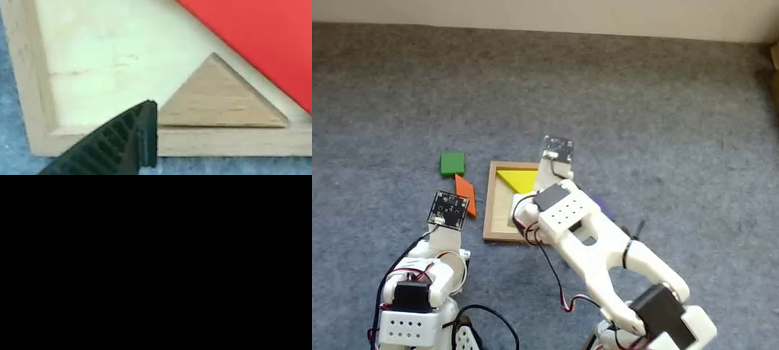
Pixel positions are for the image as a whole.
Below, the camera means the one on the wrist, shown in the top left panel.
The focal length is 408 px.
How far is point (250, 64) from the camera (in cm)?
13.3
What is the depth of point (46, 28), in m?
0.152
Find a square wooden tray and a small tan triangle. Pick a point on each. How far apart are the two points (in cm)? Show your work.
Square wooden tray: at (15, 4), depth ~ 14.5 cm
Small tan triangle: at (220, 95), depth ~ 13.6 cm
Gap across the image ~ 7.8 cm
Depth gap = 14.5 - 13.6 = 0.9 cm
Straight-line distance = sqrt(gap across the image**2 + depth gap**2) = sqrt(7.8**2 + 0.9**2) = 7.9 cm
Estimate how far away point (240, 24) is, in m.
0.129
